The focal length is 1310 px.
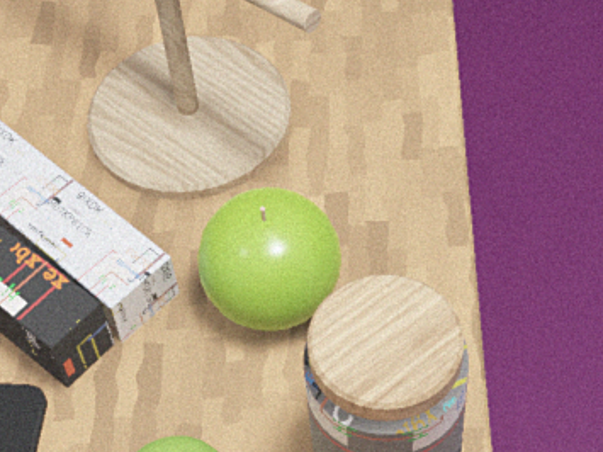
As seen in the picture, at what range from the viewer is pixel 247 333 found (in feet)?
2.419

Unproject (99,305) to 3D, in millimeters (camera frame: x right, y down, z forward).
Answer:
(-108, 42, 702)

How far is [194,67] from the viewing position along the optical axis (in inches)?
33.09

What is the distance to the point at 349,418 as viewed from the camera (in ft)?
1.918

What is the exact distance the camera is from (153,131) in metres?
0.810

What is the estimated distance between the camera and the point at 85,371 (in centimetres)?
72.8

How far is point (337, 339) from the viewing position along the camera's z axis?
589 millimetres

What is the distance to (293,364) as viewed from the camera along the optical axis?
0.724 m

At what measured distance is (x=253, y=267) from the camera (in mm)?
684

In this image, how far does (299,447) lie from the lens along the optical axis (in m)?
0.694
